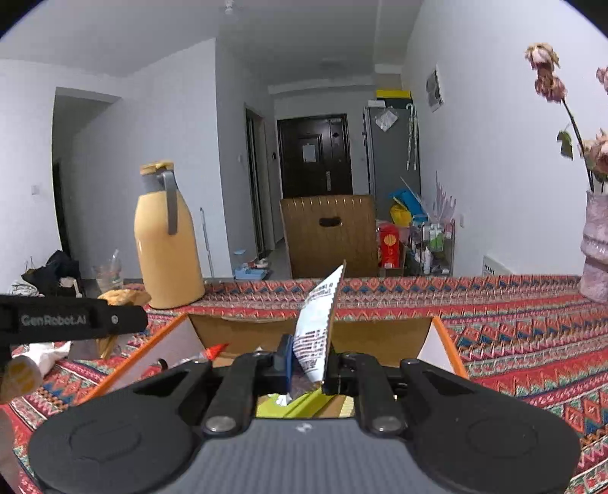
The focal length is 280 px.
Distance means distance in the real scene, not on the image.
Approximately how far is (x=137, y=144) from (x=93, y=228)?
1.326m

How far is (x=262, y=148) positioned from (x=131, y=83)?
2.098 meters

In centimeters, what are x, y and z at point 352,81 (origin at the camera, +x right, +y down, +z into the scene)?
(75.5, -307.0, 369.7)

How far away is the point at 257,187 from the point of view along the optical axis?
144.03 inches

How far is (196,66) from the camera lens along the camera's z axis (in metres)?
2.196

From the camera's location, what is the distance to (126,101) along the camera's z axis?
2.375 m

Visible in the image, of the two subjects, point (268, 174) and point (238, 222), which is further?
point (268, 174)

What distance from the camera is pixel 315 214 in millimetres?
1142

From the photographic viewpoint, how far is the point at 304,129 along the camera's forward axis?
4.332 metres

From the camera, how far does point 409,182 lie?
2750 millimetres

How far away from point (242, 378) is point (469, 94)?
1802 mm

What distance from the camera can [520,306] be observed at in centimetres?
42.4

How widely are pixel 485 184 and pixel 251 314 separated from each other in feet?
4.614

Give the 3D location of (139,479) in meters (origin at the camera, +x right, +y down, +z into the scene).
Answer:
(-0.029, 0.036, 0.033)

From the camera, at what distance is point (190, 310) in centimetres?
54.4

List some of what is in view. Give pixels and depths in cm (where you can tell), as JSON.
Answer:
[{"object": "thin white packet", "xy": [319, 323], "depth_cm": 12.3}, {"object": "open cardboard box", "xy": [380, 334], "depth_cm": 32.0}, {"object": "pale pink vase", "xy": [597, 251]}]

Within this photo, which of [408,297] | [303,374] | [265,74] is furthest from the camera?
[265,74]

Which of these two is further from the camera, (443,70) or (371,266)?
(443,70)
